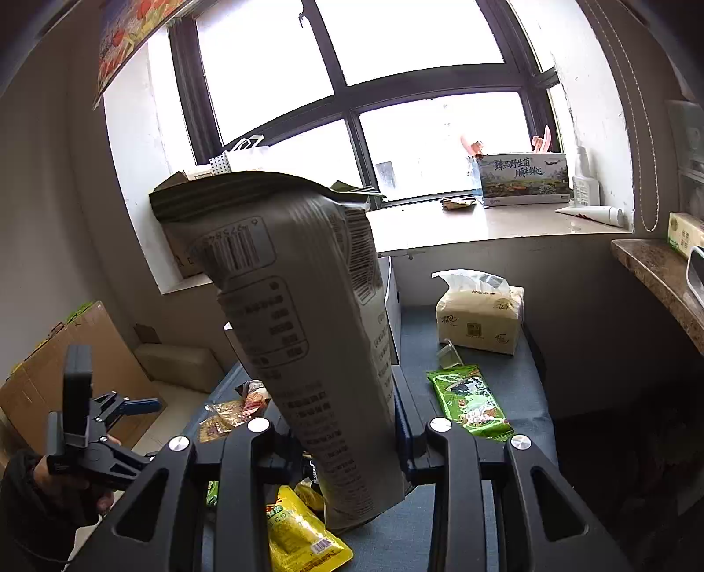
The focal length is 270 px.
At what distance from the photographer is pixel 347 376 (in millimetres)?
69

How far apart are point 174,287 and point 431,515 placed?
104.2cm

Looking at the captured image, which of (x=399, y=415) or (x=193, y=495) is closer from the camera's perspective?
(x=193, y=495)

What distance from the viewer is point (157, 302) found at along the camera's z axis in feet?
3.019

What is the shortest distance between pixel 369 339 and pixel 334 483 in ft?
0.178

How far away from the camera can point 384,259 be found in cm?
54.0

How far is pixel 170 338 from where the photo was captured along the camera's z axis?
3.338 feet

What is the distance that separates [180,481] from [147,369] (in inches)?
56.80

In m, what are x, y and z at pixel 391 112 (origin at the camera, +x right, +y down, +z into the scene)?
(0.175, -0.743, 0.848)

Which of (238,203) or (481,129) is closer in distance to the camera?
(238,203)

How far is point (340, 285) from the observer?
0.207 ft

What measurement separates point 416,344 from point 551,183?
656 millimetres

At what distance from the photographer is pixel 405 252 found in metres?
0.534

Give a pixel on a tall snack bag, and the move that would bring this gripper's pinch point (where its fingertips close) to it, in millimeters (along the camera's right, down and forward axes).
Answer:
[307, 330], offset (-10, -31, -68)

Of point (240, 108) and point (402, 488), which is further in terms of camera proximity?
point (240, 108)

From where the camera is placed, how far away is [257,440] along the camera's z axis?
0.230 feet

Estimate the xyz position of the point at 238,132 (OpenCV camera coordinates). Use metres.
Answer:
(-0.530, -0.844, 1.053)

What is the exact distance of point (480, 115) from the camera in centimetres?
74.8
